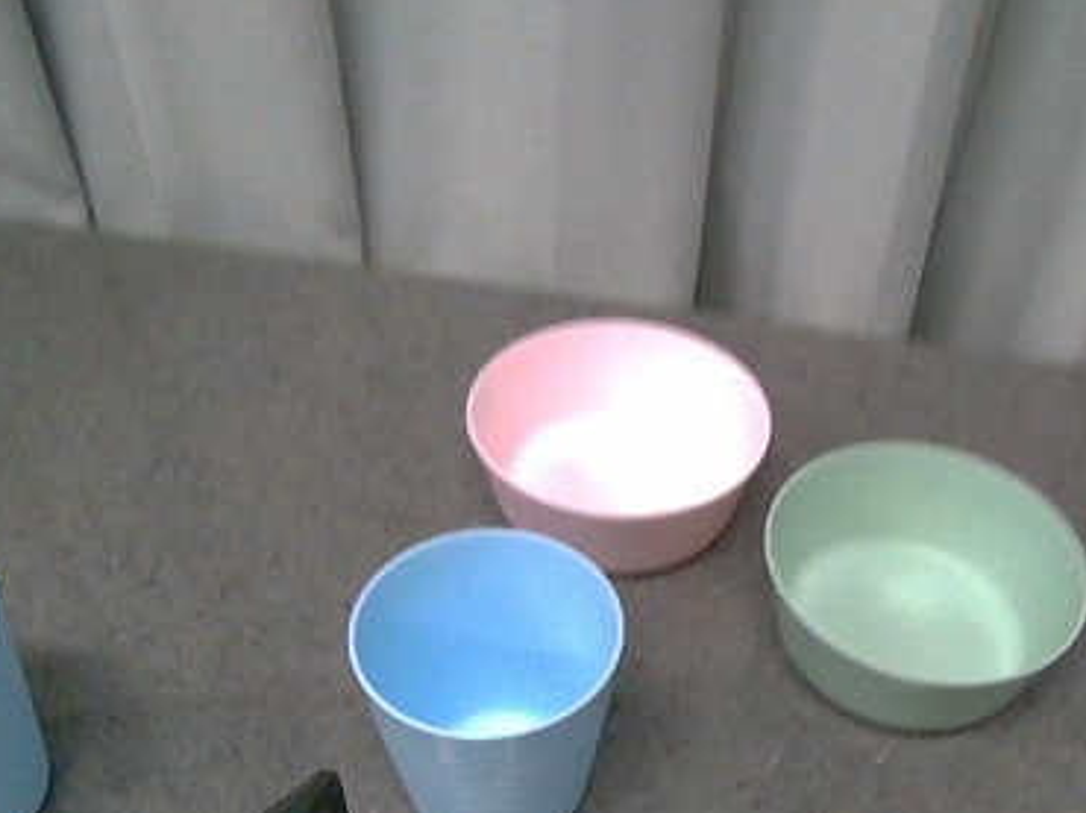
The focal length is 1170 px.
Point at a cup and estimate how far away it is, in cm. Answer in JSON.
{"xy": [488, 629], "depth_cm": 37.6}
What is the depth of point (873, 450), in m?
0.456
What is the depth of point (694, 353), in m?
0.502
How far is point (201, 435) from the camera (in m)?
0.497
